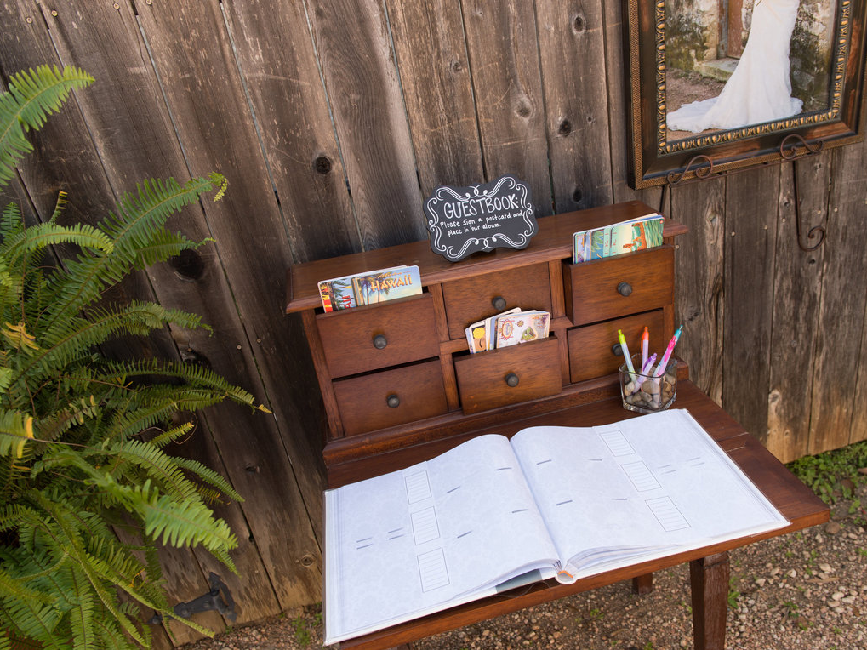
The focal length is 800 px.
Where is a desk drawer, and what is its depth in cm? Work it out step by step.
Location: (376, 332)
Edge pixels: (323, 347), (433, 323)
Size in the image = √((433 − 323)² + (347 − 323)²) = 113 px
Physical size ≈ 17.7 cm
Distance = focal length × physical size ÷ size in the image = 800 × 17.7 ÷ 113 = 125.3 cm
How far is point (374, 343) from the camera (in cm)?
124.7
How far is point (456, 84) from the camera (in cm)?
140.8
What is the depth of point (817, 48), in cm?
149.7
